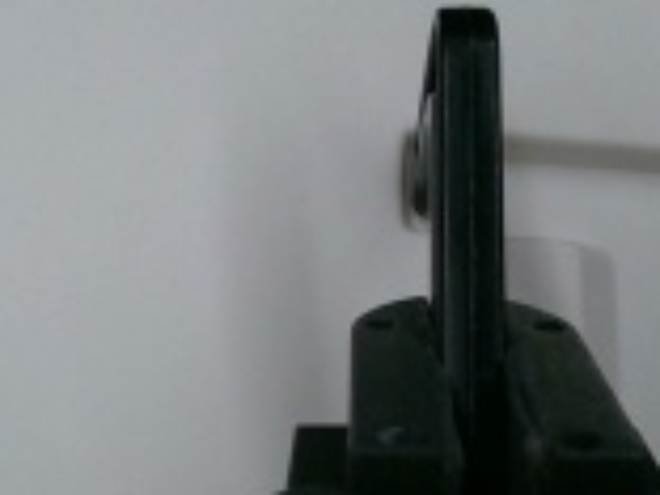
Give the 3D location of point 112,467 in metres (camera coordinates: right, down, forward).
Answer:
(-0.025, 0.026, 0.105)

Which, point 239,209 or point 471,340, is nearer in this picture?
point 471,340

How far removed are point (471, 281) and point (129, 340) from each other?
4.7 cm

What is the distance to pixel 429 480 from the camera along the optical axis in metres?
0.070

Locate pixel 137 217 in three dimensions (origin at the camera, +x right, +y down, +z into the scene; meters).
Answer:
(-0.025, -0.004, 0.120)

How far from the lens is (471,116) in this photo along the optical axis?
8.9 cm

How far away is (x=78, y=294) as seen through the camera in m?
0.114

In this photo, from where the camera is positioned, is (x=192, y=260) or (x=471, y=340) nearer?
(x=471, y=340)

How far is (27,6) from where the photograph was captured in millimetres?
132

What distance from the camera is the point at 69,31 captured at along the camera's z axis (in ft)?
0.430

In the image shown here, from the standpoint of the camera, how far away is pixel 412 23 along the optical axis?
140mm

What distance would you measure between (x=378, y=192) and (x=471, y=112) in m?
0.039

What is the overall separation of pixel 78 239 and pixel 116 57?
2.8 cm

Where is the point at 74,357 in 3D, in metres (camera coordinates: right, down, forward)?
(-0.031, 0.013, 0.111)

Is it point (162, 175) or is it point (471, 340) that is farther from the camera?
point (162, 175)

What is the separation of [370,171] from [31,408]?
54mm

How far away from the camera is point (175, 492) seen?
0.345ft

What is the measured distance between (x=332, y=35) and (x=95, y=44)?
3.4 centimetres

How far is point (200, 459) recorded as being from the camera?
0.108m

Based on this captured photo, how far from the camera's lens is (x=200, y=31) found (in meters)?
0.134
